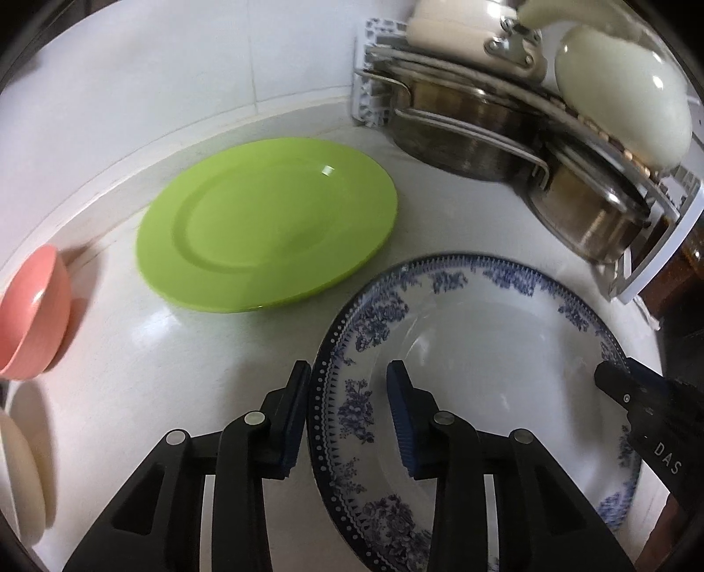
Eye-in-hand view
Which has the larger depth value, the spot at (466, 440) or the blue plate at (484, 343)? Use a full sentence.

Of the spot at (466, 440) and the blue plate at (484, 343), the one farther from the camera is the blue plate at (484, 343).

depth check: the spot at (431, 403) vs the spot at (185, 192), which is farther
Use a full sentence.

Of the two, the spot at (431, 403) and the spot at (185, 192), the farther is the spot at (185, 192).

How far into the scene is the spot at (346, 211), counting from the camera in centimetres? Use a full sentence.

The image puts the spot at (346, 211) at a depth of 18.8 cm.

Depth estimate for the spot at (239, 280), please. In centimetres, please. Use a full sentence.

The camera sees the spot at (239, 280) at a depth of 14.6 cm.

